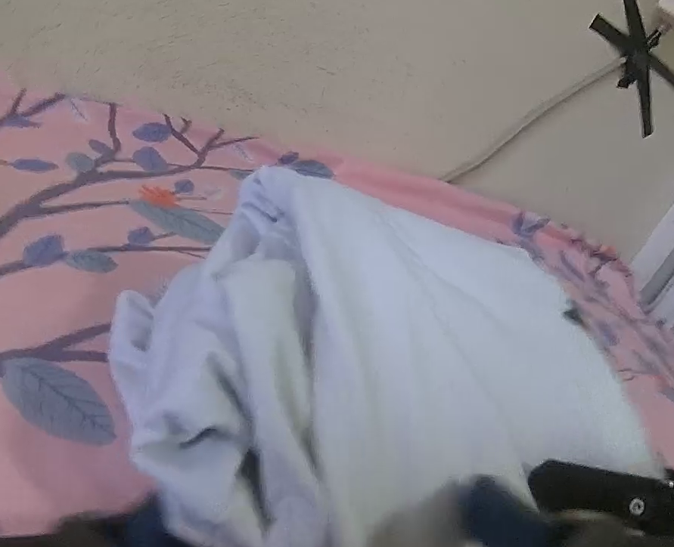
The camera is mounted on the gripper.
Report the depth value at the spot at pixel <72, 507>. Give it in cm. Digits only.
Answer: 13.3
What's the length of the vector from the spot at pixel <72, 507> to the spot at pixel <34, 462> in cm? Digits only.
Answer: 1.9
Please tell me the depth of the spot at pixel <290, 505> as seen from the camera. Give it in cm. Digits only.
Answer: 11.4
